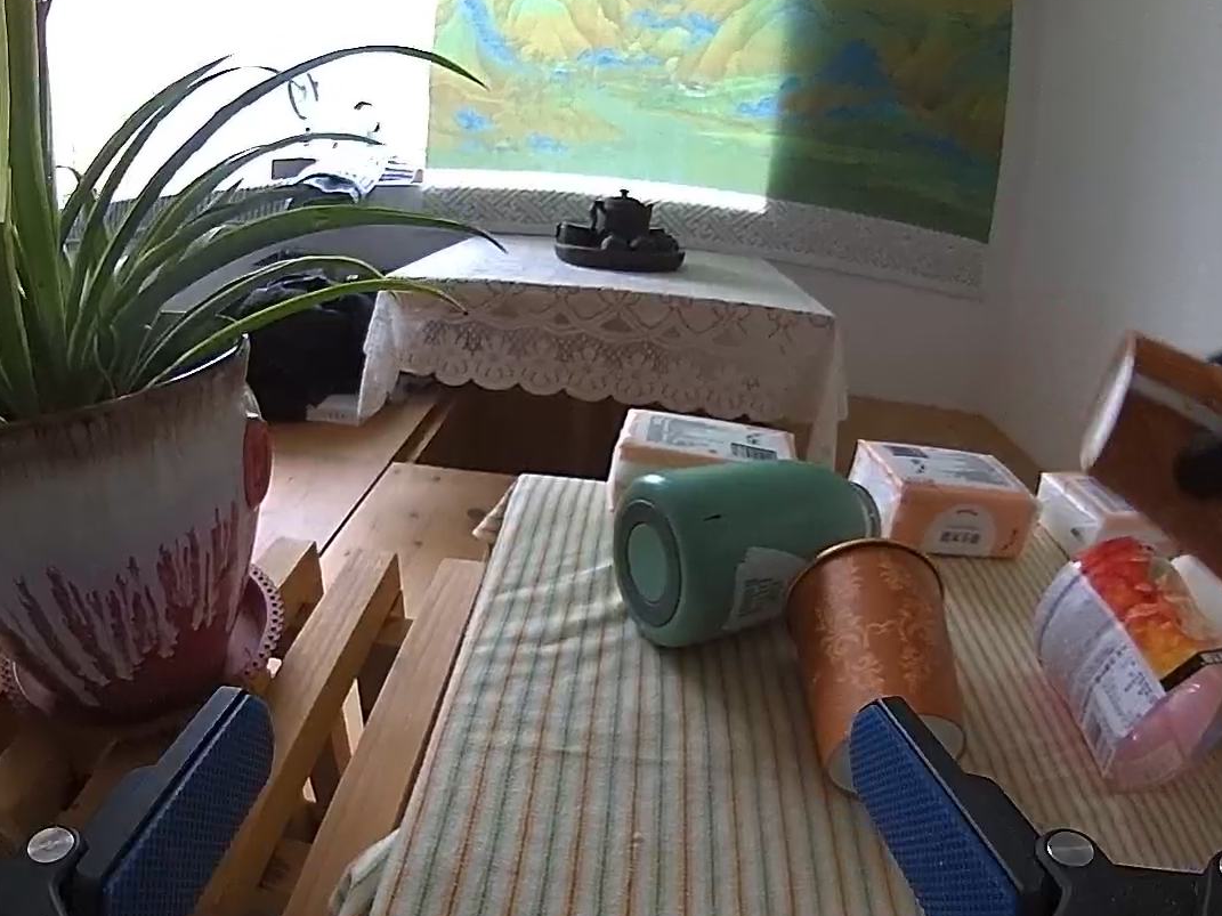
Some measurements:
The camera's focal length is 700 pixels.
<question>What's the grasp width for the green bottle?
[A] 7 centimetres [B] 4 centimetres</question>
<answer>A</answer>
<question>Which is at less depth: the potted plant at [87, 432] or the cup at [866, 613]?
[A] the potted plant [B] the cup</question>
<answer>A</answer>
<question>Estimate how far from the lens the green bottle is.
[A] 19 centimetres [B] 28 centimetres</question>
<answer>B</answer>
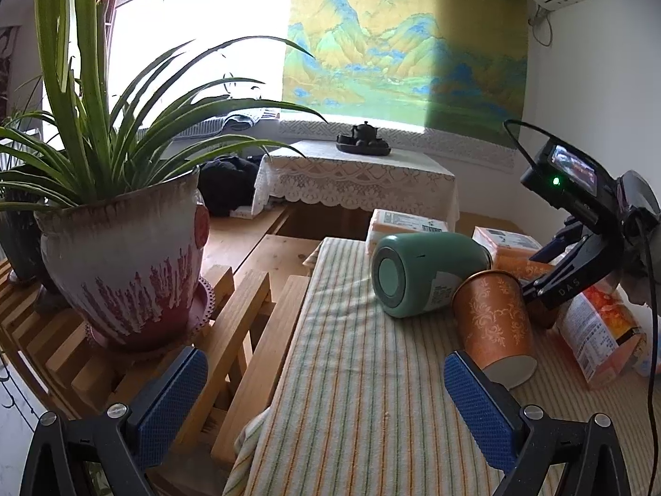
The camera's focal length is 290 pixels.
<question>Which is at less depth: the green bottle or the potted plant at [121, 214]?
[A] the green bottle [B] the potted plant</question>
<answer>B</answer>
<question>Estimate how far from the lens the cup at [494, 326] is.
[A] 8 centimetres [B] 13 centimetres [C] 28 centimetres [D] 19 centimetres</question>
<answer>D</answer>
